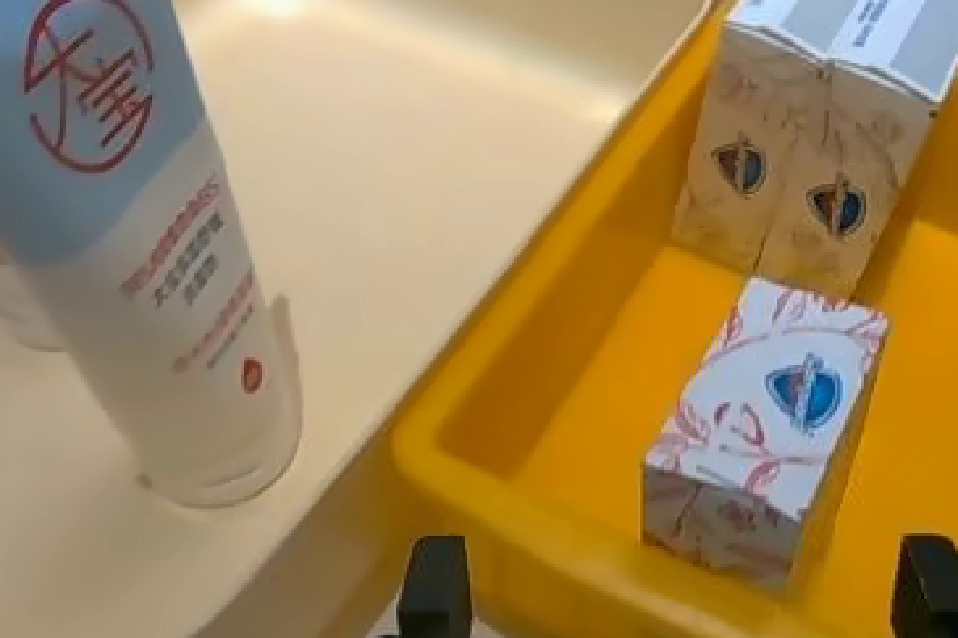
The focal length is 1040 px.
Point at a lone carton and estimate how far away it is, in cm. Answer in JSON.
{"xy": [770, 424], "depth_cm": 21.7}
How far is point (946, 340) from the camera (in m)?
0.375
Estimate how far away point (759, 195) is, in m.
0.353
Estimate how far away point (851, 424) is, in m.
0.232
